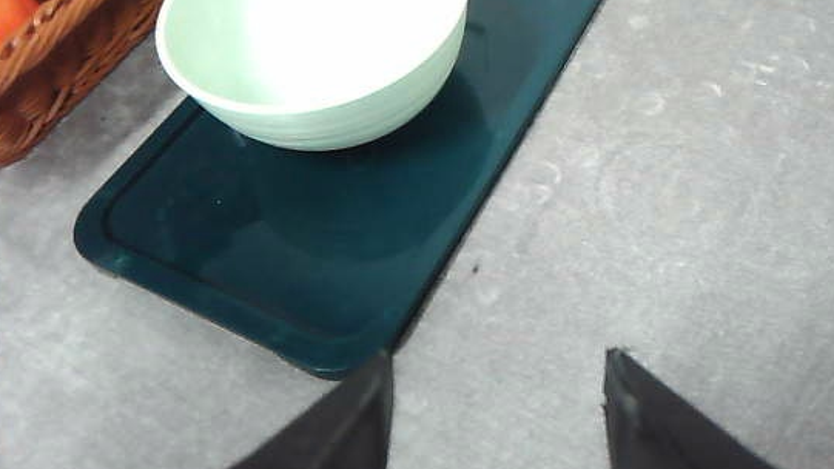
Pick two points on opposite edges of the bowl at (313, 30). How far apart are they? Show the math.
Real size ≈ 12.9 cm
Opposite edges: (156, 26), (463, 26)
Size in the image = 463 - 156 = 307 px
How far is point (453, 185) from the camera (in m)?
0.31
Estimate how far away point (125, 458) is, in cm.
25.7
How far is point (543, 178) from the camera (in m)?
0.31
